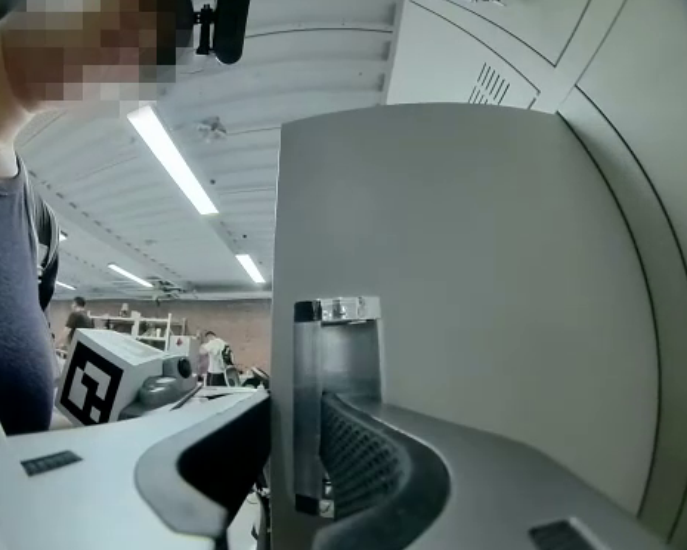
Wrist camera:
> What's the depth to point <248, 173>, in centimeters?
Estimated at 198 centimeters.
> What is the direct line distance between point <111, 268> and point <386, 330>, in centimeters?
Roughly 533 centimeters.
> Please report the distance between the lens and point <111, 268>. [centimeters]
It's roughly 295 centimeters from the lens.
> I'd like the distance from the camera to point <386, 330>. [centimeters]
About 10 centimeters from the camera.
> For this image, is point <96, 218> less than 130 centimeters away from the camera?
no
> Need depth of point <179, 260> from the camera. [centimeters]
Its depth is about 339 centimeters.
